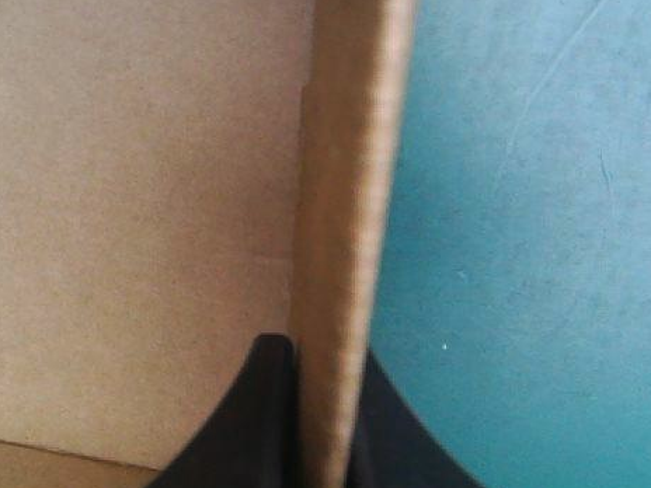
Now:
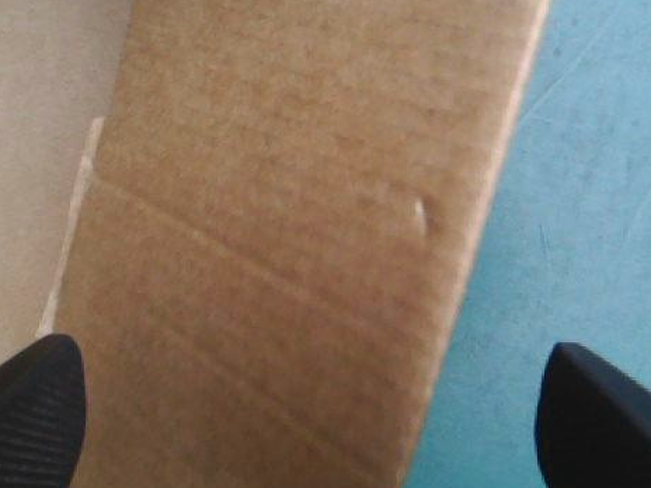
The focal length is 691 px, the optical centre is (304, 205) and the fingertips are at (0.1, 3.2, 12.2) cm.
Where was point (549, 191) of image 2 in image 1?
[608, 116]
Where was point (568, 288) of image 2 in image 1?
[638, 221]
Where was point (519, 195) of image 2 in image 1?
[574, 124]
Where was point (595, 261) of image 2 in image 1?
out of view
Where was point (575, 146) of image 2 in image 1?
[636, 63]
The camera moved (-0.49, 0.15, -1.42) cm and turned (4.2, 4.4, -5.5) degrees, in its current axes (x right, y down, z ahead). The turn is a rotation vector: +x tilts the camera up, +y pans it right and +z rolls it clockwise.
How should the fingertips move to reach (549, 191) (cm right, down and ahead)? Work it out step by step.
In image 1: (608, 116)
Lens distortion: small
Without the rotation = (608, 116) rotated by (-4.2, -4.4, 5.5) degrees = (550, 195)
Parallax in y = 195 − 191 = 4 px, too small to triangulate
Depth ≈ 20.8 cm
Right of the camera = (x − centre x) × depth / focal length = (549 − 304) × 20.8 / 691 = 7.4 cm
Down from the camera = (y − centre y) × depth / focal length = (191 − 205) × 20.8 / 691 = -0.4 cm
Offset = (right, down, depth) − fingertips = (7.4, -0.4, 20.8) − (0.1, 3.2, 12.2) = (7.3, -3.6, 8.6) cm
Between the fingers? no
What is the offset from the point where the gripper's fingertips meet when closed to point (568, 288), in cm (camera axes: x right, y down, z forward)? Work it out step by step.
In image 1: (638, 221)
Lens distortion: small
Without the rotation = (638, 221) rotated by (-4.2, -4.4, 5.5) degrees = (571, 299)
Parallax in y = 299 − 288 = 11 px
Pixels from centre = 299 − 205 = 94 px
Depth = (focal length × move down − pixels from centre × move ahead) / parallax = (691 × 0.15 − 94 × (-1.42)) / 11 = (103.65 − (-133.48)) / 11 = 237.13 / 11 = 21.6 cm
Right of the camera = (x − centre x) × depth / focal length = (568 − 304) × 21.6 / 691 = 8.3 cm
Down from the camera = (y − centre y) × depth / focal length = (288 − 205) × 21.6 / 691 = 2.6 cm
Offset = (right, down, depth) − fingertips = (8.3, 2.6, 21.6) − (0.1, 3.2, 12.2) = (8.2, -0.6, 9.4) cm
Between the fingers? no
